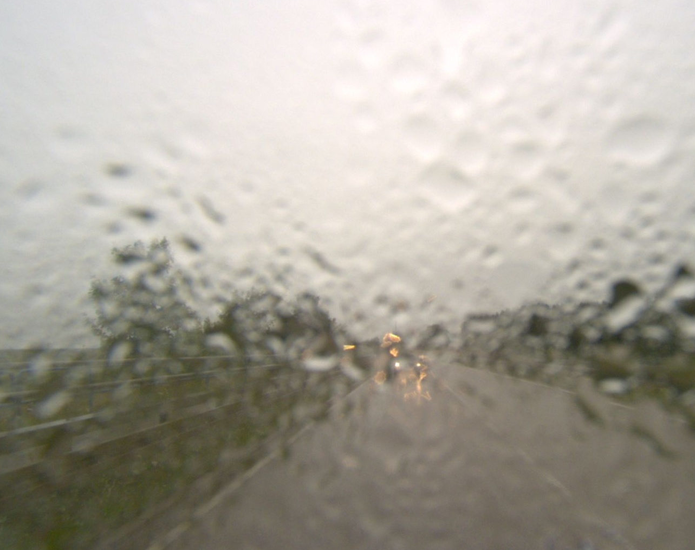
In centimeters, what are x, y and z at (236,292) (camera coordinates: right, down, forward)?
(-649, 117, 3119)

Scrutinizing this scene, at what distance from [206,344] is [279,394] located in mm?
11358

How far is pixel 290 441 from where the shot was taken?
9.78 meters

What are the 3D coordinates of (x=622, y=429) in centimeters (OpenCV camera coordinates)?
(516, 284, 835)

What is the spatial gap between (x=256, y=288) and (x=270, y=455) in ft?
79.1

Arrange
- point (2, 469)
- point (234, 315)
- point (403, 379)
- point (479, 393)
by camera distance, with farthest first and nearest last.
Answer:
point (234, 315), point (403, 379), point (479, 393), point (2, 469)

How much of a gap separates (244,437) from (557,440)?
554cm

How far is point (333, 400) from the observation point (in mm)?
15959

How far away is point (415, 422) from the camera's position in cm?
1044

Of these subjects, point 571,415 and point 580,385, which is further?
point 580,385

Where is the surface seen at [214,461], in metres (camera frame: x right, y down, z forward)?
(-1.75, 2.47, 6.54)

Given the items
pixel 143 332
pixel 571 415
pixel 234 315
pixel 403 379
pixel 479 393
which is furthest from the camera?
pixel 234 315

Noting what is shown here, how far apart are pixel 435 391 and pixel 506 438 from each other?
32.7 ft

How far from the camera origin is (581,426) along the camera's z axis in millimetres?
9068

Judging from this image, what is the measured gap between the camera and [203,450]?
780cm

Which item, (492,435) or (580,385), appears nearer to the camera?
(492,435)

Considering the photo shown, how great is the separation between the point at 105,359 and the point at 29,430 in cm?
717

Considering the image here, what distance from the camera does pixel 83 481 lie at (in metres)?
4.77

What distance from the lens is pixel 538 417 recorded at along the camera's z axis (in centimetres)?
1044

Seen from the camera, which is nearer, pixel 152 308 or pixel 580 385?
pixel 580 385

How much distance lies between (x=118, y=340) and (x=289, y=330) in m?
29.4

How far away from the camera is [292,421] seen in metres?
10.6

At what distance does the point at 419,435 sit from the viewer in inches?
351
